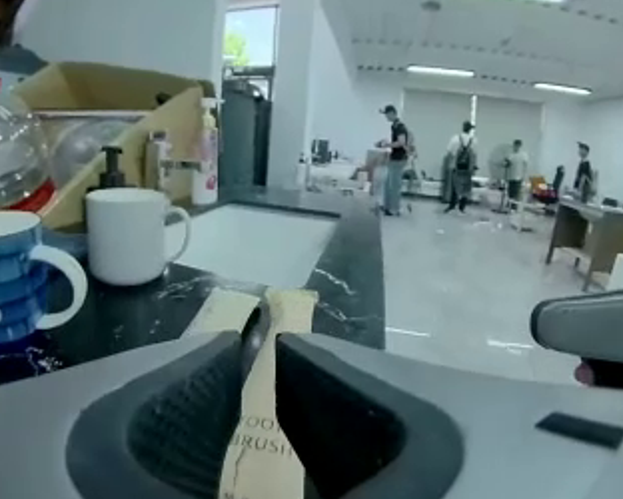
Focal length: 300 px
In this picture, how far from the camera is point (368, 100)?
approx. 5.08 metres
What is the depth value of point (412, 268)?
approx. 2.92 metres
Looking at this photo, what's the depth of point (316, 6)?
approx. 1.66 metres
